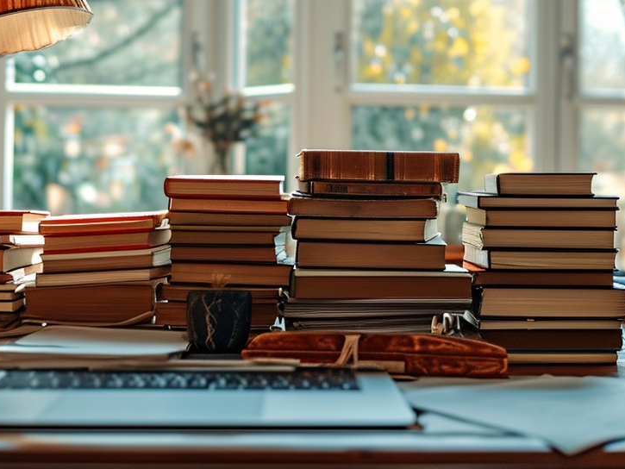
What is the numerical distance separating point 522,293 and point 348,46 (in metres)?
2.11

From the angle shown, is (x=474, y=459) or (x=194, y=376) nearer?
(x=474, y=459)

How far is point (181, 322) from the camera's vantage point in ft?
4.69

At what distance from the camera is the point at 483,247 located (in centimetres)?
139

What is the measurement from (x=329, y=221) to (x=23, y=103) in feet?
7.38

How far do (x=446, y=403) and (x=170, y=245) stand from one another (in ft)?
1.64

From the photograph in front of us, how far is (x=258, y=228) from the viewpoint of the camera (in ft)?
4.64

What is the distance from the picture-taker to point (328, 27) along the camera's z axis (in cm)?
337

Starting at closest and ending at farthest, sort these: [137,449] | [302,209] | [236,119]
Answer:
[137,449], [302,209], [236,119]

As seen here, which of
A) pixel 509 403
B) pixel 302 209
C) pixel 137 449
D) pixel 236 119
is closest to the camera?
pixel 137 449

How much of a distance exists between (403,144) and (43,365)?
2.38m

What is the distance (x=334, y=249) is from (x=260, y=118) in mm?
1883

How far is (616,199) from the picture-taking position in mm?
1372

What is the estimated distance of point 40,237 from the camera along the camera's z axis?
62.7 inches

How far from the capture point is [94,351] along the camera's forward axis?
1.23 m

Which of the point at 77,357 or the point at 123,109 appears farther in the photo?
the point at 123,109

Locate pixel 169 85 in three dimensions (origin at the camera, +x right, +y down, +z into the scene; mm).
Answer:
(-445, -461, 3488)

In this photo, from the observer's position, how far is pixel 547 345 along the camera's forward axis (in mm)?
1385

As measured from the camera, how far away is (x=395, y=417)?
995 millimetres

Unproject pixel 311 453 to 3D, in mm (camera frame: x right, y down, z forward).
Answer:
(-1, 173, 894)

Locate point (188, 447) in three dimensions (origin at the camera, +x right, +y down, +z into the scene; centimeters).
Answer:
(-10, 17, 90)

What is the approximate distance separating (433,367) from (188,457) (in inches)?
17.5

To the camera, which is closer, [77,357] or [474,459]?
[474,459]
